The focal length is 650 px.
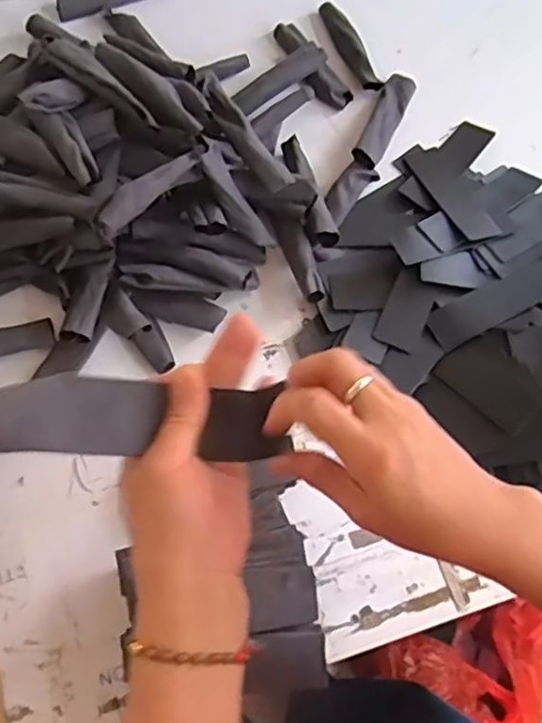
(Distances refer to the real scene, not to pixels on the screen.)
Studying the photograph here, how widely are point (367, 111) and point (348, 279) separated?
255 millimetres

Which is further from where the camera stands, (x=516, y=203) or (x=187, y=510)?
(x=516, y=203)

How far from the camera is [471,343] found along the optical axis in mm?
700

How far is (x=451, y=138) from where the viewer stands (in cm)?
80.1

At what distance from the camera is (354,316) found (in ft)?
2.31

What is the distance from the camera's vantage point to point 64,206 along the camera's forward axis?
0.60 m

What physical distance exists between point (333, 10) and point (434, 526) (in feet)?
2.41

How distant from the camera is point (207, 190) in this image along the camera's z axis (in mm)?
666

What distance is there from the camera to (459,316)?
0.71 metres

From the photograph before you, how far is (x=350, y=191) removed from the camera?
75.8 centimetres

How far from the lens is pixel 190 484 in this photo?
356 mm

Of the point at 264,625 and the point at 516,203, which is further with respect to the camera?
the point at 516,203

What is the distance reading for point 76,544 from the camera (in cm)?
62.7

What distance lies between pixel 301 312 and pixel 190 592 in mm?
424

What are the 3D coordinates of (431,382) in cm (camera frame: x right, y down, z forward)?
(17.2, 2.2, 70.4)

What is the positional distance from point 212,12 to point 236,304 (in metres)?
0.46

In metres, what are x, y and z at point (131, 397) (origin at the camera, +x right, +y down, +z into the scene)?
(-0.079, 0.020, 0.368)

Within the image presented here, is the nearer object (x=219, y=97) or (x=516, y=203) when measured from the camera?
(x=219, y=97)

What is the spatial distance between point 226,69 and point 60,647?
673mm

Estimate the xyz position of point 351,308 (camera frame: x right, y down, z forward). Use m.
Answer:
(0.088, -0.058, 0.707)

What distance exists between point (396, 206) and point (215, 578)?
55.3 cm

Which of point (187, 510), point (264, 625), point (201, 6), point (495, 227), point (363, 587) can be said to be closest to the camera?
point (187, 510)

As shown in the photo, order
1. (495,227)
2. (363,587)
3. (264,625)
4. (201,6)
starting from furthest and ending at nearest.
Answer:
(201,6)
(495,227)
(363,587)
(264,625)
